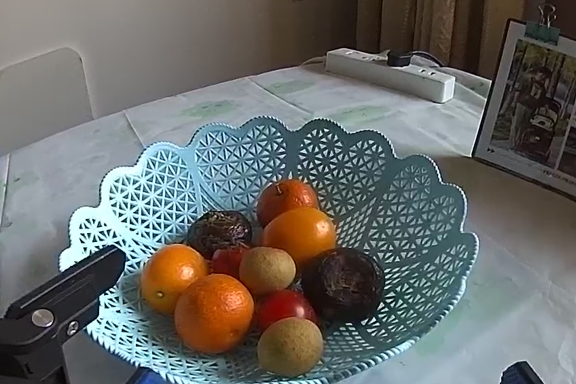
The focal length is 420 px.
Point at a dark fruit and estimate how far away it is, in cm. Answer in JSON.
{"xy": [342, 281], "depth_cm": 21.2}
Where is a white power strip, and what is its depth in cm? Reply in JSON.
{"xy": [421, 81], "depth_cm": 49.6}
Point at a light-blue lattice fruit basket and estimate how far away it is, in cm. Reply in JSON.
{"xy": [390, 207], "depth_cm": 26.7}
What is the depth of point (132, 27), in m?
0.63
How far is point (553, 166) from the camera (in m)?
0.34
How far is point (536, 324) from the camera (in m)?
0.23
